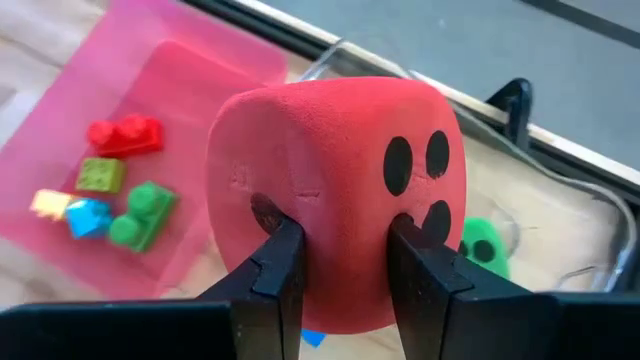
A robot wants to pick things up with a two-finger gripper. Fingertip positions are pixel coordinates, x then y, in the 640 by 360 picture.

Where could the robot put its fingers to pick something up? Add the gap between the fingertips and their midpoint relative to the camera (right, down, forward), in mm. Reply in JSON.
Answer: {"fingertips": [[132, 253], [181, 190]], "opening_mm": 76, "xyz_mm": [-161, 42, 322]}

